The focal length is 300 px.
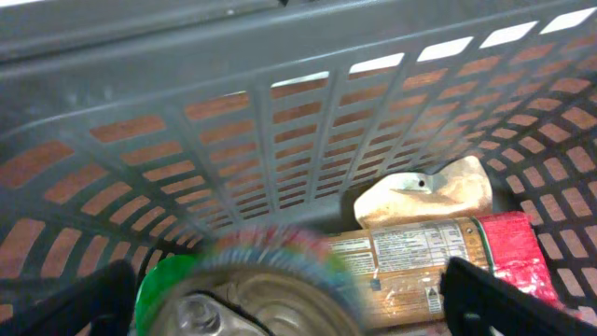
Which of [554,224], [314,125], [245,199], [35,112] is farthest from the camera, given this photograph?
[554,224]

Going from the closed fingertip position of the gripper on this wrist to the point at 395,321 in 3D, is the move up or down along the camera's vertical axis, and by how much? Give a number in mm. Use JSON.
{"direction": "down", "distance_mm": 92}

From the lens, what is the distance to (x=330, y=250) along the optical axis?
26.6 cm

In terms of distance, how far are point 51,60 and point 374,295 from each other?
254 millimetres

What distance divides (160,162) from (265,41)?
8.6 cm

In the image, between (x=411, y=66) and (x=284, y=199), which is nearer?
(x=411, y=66)

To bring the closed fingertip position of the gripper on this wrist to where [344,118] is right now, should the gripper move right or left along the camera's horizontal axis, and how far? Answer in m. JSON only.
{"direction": "right", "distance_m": 0.027}

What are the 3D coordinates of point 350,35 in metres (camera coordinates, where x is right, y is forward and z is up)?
(0.019, 0.111, 0.049)

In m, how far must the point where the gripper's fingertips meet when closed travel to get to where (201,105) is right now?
0.07

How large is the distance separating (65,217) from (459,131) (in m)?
0.28

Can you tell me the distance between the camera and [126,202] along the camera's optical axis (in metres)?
0.17

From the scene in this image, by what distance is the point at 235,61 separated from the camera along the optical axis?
0.346ft

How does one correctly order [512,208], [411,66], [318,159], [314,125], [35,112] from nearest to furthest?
[35,112] → [411,66] → [314,125] → [318,159] → [512,208]

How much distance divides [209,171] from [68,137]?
0.07 meters

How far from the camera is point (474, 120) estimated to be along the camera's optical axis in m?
0.24

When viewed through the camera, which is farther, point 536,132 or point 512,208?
point 512,208

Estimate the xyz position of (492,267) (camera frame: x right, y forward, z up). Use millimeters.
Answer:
(168, 262, -86)

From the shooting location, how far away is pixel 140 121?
4.65 inches

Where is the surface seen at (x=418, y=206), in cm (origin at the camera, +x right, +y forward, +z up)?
(11.9, 30.1, -3.8)

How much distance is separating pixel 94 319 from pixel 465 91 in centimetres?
21.1

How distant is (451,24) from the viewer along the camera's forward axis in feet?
0.40

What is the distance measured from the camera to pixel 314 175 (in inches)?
9.65

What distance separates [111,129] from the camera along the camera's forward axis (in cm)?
11.7

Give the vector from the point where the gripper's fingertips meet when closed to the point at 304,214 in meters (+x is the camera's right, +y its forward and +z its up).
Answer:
(0.007, 0.224, -0.014)

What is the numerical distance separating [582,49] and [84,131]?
0.880 feet

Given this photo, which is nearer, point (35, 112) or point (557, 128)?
point (35, 112)

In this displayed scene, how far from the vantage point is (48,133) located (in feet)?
0.35
